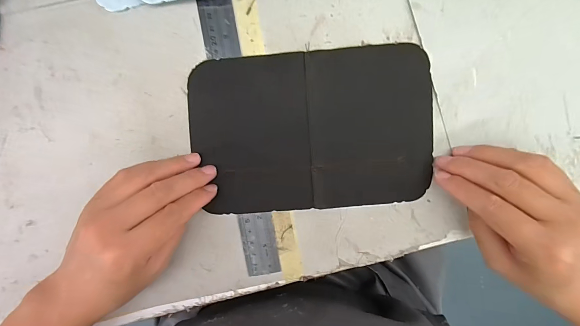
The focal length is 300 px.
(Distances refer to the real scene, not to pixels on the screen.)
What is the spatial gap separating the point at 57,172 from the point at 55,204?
2.8 cm

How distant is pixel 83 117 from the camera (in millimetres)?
255

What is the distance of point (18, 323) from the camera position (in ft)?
0.694

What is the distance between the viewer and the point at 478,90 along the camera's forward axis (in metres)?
0.242

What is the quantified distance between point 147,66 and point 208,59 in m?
0.052

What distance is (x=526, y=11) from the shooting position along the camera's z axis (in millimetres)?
238

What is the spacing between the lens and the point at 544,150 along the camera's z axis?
0.798 feet

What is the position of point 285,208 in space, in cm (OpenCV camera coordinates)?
(-0.4, 3.9, 25.4)

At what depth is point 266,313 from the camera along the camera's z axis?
249 mm

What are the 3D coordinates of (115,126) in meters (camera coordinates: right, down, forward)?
(-0.149, -0.032, 0.256)

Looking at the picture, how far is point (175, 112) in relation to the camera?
0.834 ft

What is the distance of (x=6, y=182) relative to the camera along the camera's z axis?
0.261 m

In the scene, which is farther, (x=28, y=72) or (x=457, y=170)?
(x=28, y=72)

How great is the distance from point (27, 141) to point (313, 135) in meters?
0.246

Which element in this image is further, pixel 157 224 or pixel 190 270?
pixel 190 270

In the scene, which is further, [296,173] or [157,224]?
[296,173]

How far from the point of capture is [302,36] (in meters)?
0.246

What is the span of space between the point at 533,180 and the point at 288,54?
0.200 metres

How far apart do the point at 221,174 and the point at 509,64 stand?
252 mm

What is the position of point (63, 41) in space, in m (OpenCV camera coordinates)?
(-0.190, -0.102, 0.251)

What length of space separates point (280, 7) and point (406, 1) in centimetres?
10.1
